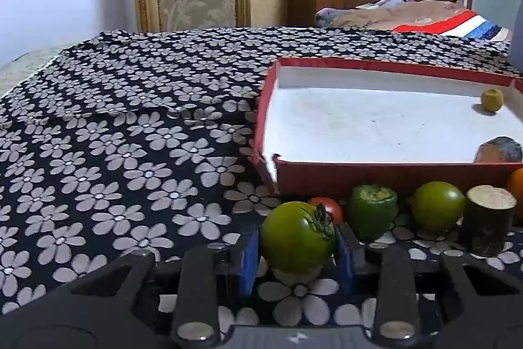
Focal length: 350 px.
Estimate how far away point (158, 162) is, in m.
0.269
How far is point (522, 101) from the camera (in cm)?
37.1
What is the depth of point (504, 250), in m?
0.184
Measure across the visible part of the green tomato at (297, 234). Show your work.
Actual size ≈ 3.1 cm
Opposite edges: (297, 201), (297, 274)
Apparent size = 274 - 201 = 73 px
